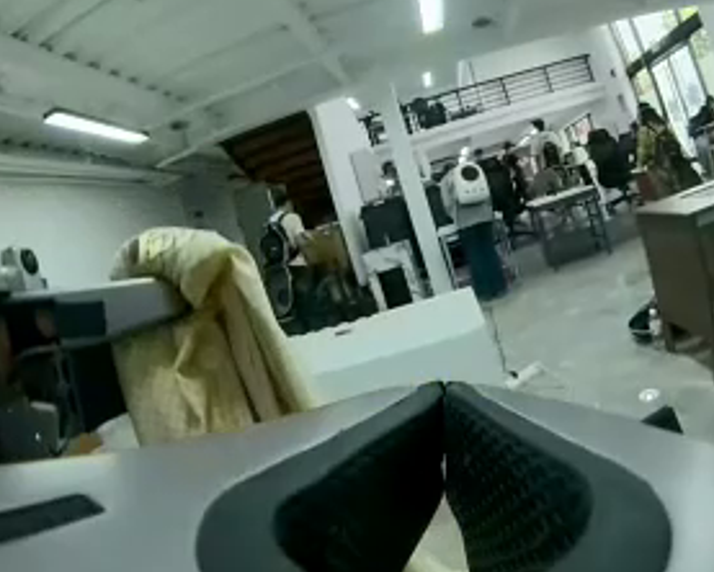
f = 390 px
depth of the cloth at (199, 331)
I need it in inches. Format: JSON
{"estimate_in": 8.8}
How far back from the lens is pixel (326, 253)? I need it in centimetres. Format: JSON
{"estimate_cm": 457.9}
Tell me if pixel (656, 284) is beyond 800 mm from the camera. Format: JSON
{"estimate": true}
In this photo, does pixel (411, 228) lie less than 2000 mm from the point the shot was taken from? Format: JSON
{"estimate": false}
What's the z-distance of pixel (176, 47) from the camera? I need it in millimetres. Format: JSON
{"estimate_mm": 2815}
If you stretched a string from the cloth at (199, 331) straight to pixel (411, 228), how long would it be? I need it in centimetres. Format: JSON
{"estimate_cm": 412.6}
